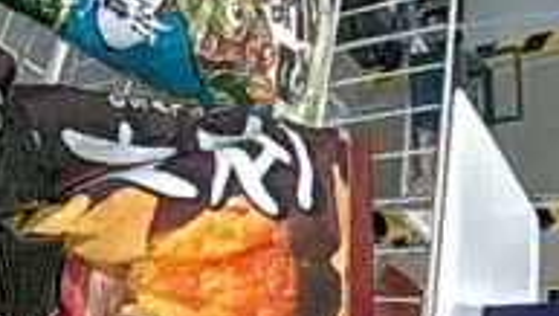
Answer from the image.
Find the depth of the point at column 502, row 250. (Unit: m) approx. 1.181 m
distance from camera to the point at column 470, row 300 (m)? approx. 1.019 m
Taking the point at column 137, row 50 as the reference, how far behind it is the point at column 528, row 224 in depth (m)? approx. 1.108 m
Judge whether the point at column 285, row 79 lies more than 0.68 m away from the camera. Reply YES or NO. NO
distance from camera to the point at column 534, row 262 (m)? approx. 1.335 m
